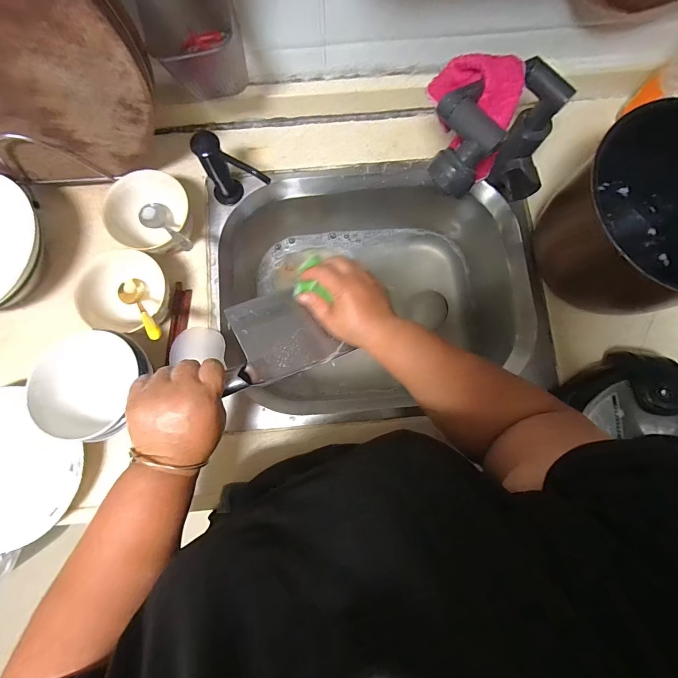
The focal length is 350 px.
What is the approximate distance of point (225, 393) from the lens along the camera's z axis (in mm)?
362

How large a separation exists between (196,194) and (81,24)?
0.785ft

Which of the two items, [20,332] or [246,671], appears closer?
[246,671]

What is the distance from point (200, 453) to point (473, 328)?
502 millimetres

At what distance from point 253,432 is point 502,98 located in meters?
0.488

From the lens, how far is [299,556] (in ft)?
0.744

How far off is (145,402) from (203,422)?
5.3 cm

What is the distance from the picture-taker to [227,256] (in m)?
0.544

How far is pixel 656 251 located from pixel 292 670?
68.9 cm

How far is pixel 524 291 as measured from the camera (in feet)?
1.767

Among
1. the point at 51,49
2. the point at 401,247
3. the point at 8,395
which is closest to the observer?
the point at 51,49

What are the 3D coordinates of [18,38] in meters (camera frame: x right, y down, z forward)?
(-0.287, -0.270, 0.312)

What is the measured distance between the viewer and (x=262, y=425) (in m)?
0.598

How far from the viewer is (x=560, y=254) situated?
20.87 inches

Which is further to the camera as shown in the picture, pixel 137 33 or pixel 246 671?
pixel 137 33

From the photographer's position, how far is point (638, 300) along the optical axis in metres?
0.488

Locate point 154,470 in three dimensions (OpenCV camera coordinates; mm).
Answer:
(-161, 115, 303)

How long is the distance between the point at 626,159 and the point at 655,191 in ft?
0.204

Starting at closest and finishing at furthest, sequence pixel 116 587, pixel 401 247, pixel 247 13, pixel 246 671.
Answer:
pixel 246 671
pixel 116 587
pixel 247 13
pixel 401 247

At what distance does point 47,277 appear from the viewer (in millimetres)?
537

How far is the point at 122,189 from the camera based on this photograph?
1.600 feet

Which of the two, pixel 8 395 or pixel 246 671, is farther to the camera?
pixel 8 395

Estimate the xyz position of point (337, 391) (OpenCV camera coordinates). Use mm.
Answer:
(-4, 98, 655)
